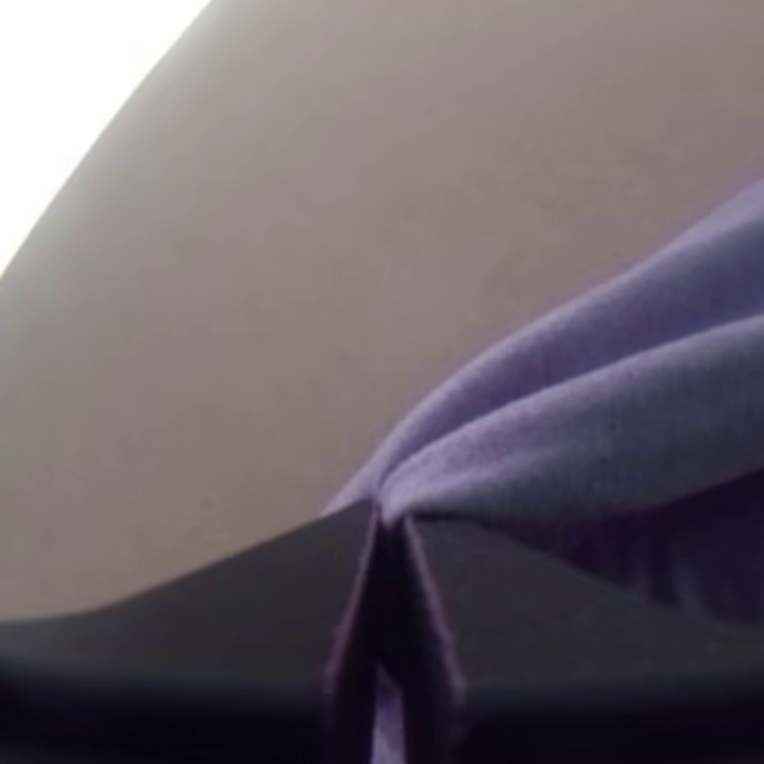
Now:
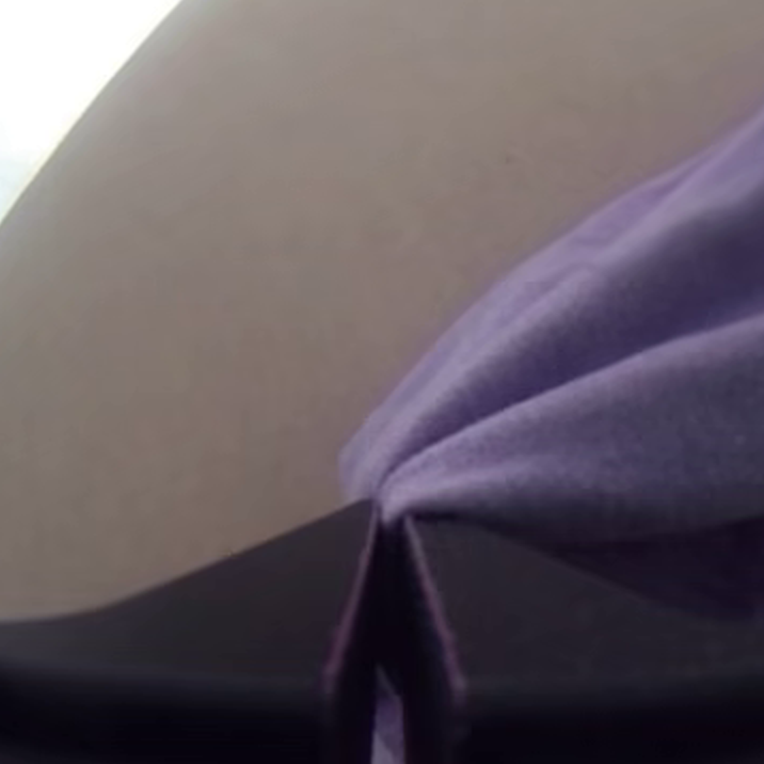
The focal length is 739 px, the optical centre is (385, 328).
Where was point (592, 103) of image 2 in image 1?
[437, 195]
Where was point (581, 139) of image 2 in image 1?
[429, 228]
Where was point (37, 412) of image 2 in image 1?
[6, 499]
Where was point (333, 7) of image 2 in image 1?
[227, 125]
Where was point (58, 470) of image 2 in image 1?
[27, 547]
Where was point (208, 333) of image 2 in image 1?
[140, 421]
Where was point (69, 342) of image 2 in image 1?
[28, 436]
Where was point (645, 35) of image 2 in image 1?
[482, 127]
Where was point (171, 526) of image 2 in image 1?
[123, 585]
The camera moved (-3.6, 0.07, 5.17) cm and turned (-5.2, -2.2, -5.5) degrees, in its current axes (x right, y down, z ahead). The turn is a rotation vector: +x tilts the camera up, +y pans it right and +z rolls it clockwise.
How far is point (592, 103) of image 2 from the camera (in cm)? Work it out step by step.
Same point in image 1: (437, 195)
Lens distortion: too large to triangulate
Depth by eye ≈ 26.2 cm
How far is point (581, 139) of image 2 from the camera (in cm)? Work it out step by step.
Same point in image 1: (429, 228)
Lens distortion: too large to triangulate
Depth by eye ≈ 25.9 cm
